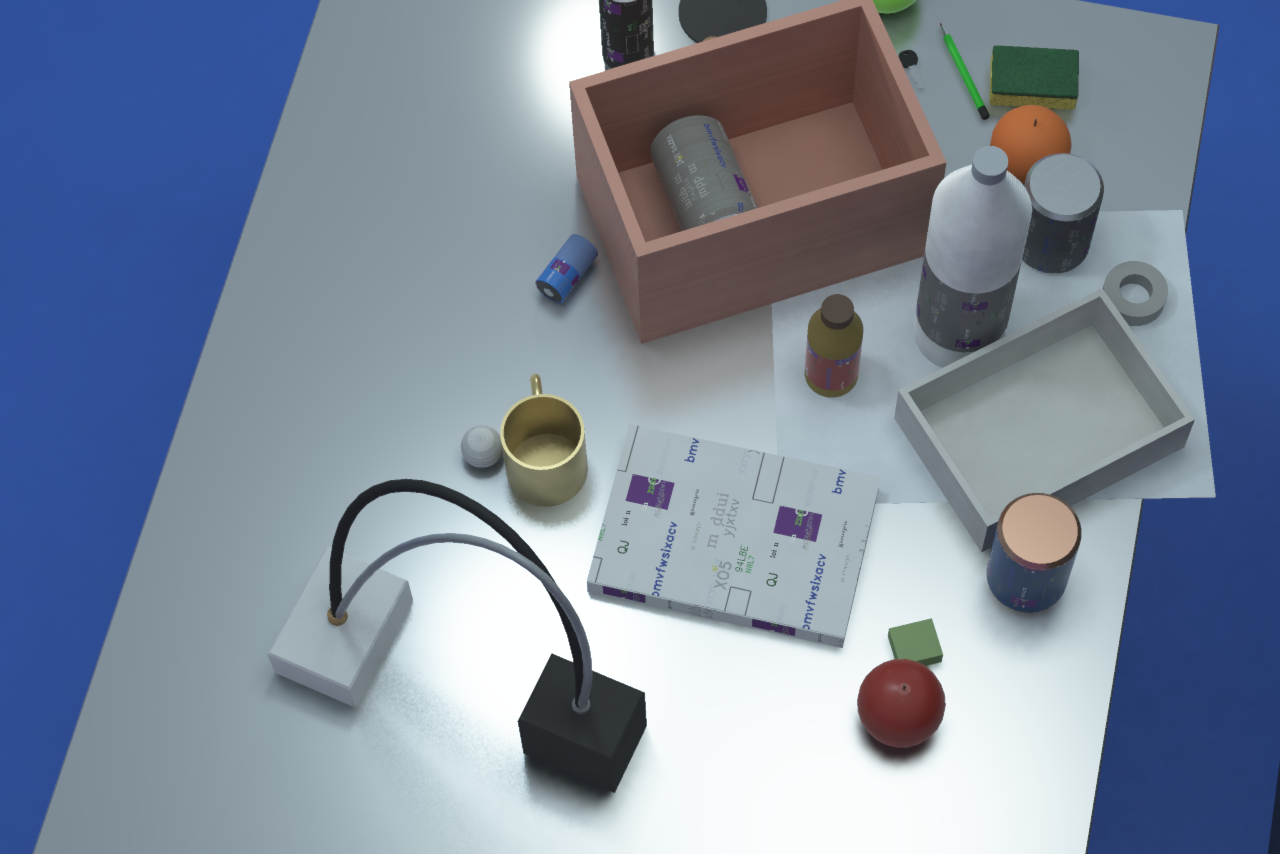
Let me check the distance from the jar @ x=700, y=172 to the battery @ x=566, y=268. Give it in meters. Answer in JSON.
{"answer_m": 0.16}
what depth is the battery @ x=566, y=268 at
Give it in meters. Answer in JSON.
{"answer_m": 2.55}
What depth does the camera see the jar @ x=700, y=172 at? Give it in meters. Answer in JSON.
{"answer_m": 2.52}
